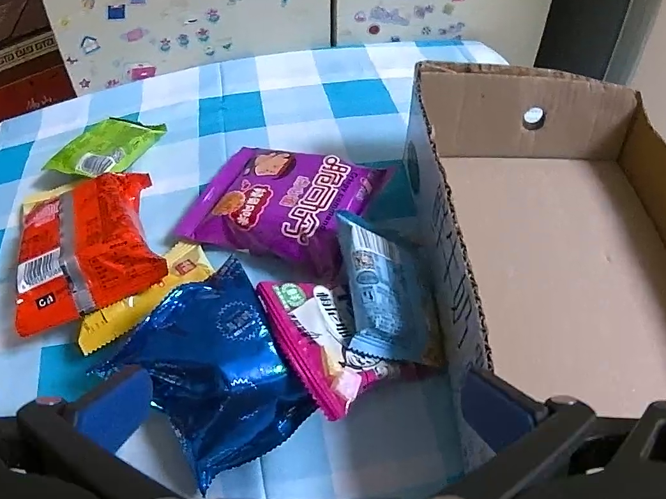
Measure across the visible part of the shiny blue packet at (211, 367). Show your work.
Actual span: about 8.7 cm
Edges: (157, 306), (279, 444)
Span in the image = sqrt((279 - 157)^2 + (444 - 306)^2) = 184 px
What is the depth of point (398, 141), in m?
0.359
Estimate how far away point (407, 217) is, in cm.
31.2
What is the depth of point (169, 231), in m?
0.311
